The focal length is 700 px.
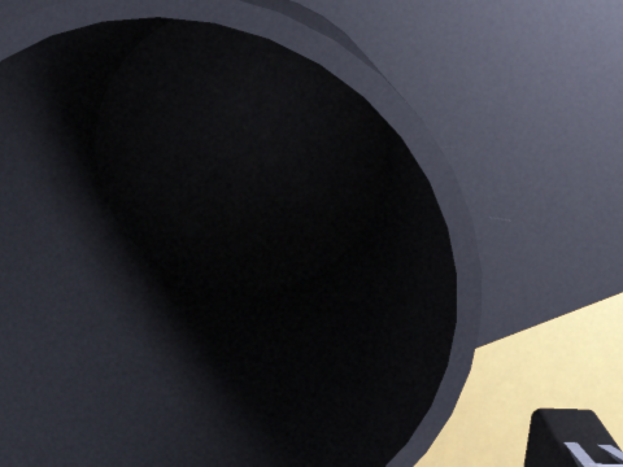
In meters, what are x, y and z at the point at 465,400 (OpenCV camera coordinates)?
(0.043, 0.047, 0.199)

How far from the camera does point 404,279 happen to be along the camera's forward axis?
0.414 ft

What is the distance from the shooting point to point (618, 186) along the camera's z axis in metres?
0.179

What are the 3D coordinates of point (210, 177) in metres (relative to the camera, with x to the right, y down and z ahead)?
(-0.025, -0.014, 0.174)

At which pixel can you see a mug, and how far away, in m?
(173, 247), 0.180 m

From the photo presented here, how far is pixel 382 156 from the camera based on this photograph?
0.566ft

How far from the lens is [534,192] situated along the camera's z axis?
180 millimetres

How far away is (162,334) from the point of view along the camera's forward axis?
154 mm

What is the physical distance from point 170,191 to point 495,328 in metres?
0.094

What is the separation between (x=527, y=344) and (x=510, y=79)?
7.1 centimetres

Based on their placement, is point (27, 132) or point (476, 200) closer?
point (27, 132)

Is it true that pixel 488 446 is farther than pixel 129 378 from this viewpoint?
Yes

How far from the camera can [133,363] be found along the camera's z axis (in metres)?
0.139

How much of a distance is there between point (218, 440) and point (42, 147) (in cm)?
6.5

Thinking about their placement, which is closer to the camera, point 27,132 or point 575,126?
point 27,132

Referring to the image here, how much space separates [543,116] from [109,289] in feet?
0.364

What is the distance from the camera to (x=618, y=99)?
0.565 feet

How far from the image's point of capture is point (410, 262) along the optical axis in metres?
0.125
